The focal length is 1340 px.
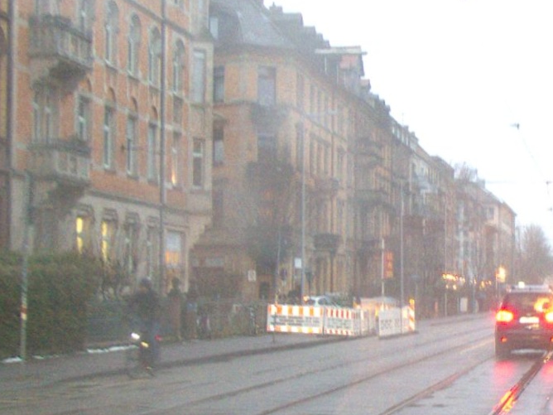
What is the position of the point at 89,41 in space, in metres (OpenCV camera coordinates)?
(-6.31, -5.40, 47.41)

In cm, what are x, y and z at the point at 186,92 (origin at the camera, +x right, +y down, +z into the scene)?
(-392, -485, 6089)

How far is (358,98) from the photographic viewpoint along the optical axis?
50803 mm

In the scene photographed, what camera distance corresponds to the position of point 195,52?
62.2 meters

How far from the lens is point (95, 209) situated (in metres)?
50.7

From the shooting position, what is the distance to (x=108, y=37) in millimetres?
51977

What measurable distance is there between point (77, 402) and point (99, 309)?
63.1 ft

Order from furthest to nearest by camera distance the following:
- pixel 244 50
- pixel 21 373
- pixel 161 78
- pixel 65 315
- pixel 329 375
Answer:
pixel 244 50 → pixel 161 78 → pixel 329 375 → pixel 65 315 → pixel 21 373

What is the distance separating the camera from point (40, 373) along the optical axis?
25709mm

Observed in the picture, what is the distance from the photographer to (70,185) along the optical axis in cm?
4732

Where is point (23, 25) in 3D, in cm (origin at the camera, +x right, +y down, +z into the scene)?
(-798, -550, 4451)

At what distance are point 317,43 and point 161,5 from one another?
9.91 meters

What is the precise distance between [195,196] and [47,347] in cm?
3074

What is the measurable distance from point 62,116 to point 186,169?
544 inches

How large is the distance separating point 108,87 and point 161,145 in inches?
257

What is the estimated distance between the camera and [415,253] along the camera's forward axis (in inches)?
2000

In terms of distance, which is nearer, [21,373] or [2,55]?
[21,373]

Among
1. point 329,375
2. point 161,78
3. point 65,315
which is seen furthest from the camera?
point 161,78

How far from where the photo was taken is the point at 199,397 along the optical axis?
1988 inches

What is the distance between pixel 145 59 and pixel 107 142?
17.7 feet

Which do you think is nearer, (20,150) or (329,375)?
(20,150)

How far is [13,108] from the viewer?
43808 mm

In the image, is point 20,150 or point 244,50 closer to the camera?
point 20,150
